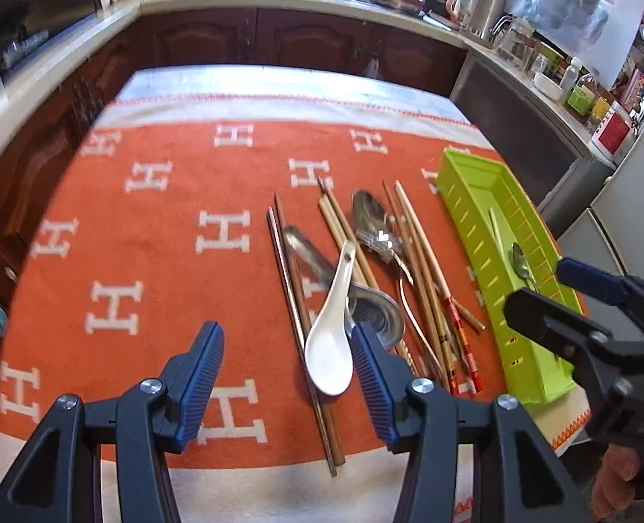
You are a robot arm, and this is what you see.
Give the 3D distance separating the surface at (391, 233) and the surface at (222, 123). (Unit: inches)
roughly 9.8 inches
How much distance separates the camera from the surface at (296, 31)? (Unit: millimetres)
roughly 708 millimetres
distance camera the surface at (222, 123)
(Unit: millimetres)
roughly 341 millimetres
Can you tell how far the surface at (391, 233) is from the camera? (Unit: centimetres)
roughly 28.1 centimetres
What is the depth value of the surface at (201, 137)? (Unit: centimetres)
roughly 31.8 centimetres
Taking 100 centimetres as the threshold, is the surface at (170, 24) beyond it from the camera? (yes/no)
no
